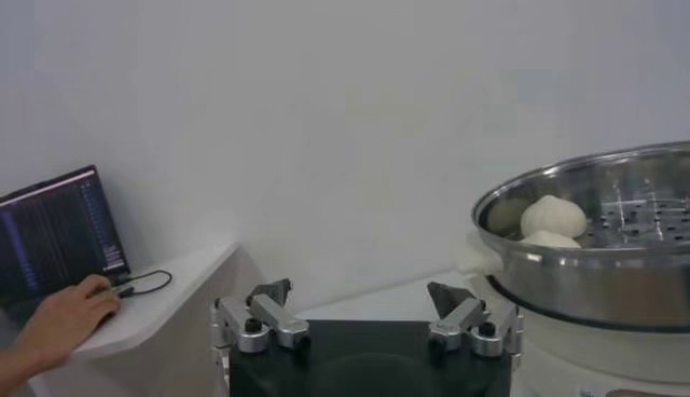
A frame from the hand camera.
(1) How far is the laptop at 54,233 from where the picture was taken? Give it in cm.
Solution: Roughly 78.5 centimeters.
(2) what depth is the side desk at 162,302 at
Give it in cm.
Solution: Roughly 55.1 centimeters.
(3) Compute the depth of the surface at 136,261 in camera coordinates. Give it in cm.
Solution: Roughly 82.9 centimeters.
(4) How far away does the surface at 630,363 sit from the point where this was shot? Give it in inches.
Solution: Roughly 11.9 inches.
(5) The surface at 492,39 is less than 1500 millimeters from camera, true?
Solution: Yes.
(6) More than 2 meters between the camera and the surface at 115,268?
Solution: No.
